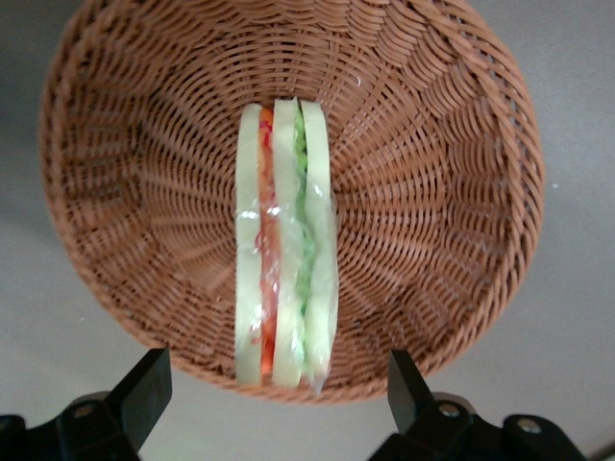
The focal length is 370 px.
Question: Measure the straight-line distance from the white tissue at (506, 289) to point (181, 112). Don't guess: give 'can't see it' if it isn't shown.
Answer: can't see it

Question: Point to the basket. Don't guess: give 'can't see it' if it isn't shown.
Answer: (432, 144)

